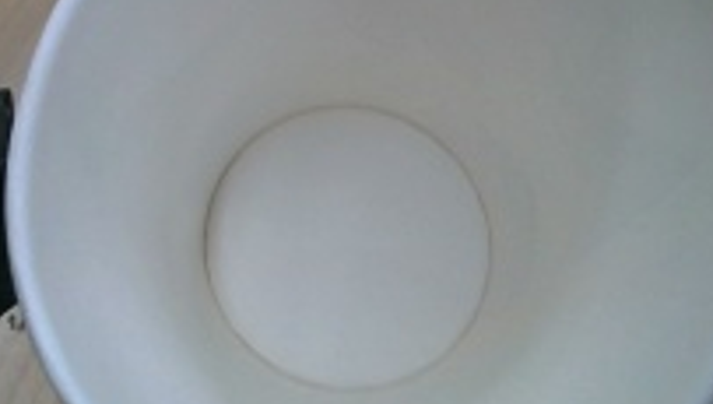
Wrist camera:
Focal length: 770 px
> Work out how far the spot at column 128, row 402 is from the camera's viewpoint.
About 7 centimeters.
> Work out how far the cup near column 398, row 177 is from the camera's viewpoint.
About 11 centimeters.
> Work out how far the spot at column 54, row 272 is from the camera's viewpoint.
About 7 centimeters.
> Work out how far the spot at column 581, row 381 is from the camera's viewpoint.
About 8 centimeters.
